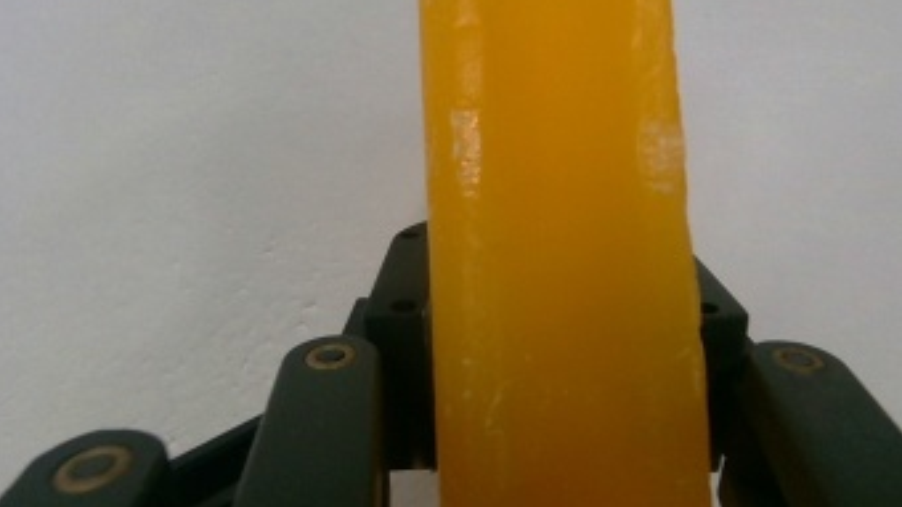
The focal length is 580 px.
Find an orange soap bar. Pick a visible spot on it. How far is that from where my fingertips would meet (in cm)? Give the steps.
Where the fingertips would meet: pixel (519, 259), depth ≈ 10.8 cm
Orange soap bar: pixel (569, 370), depth ≈ 7.3 cm
Ahead = object depth − fingertip depth = 7.3 − 10.8 = -3.5 cm
Right of the fingertips ≈ 0.5 cm
Down from the fingertips ≈ 1.6 cm
Straight-line distance = √(ahead² + right² + down²) = √((-3.5)² + 0.5² + 1.6²) = 3.9 cm
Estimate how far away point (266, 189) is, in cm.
13.0
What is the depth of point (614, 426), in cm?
7.3
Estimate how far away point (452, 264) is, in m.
0.075
